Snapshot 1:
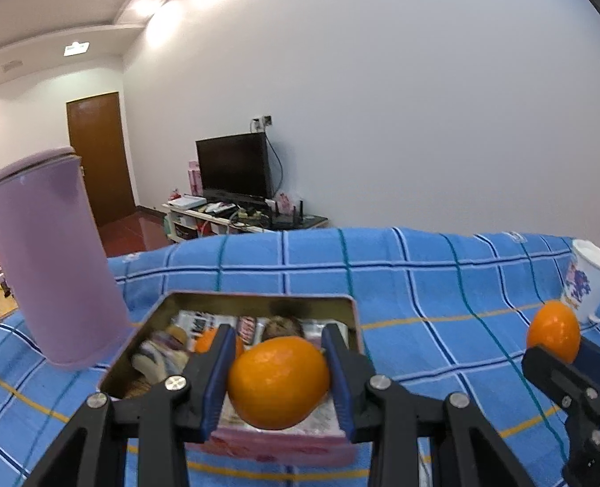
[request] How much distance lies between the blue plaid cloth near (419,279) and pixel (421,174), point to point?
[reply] 42.6 inches
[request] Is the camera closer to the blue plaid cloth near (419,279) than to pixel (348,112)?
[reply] Yes
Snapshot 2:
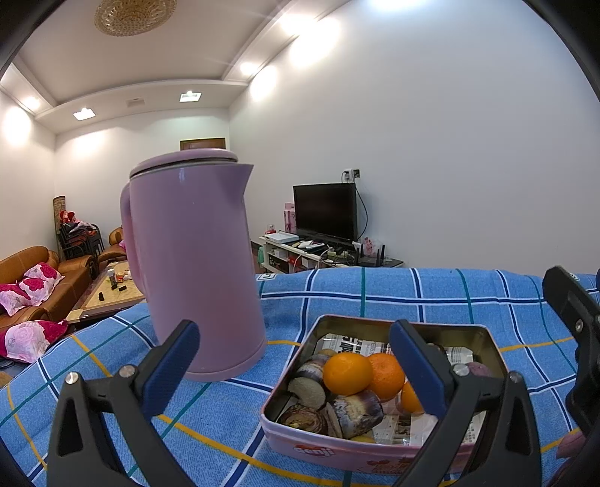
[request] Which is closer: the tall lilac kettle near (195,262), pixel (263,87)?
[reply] The tall lilac kettle near (195,262)
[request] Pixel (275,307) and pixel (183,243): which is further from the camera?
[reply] Pixel (275,307)
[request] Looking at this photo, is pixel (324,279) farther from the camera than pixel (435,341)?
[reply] Yes
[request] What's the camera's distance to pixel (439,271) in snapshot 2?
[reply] 11.7 inches
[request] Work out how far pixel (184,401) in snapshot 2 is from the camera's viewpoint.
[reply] 7.0 inches
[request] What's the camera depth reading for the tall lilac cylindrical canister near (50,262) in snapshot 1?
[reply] 6.9 inches
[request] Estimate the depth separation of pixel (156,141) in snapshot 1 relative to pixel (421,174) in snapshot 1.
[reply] 62.7 inches
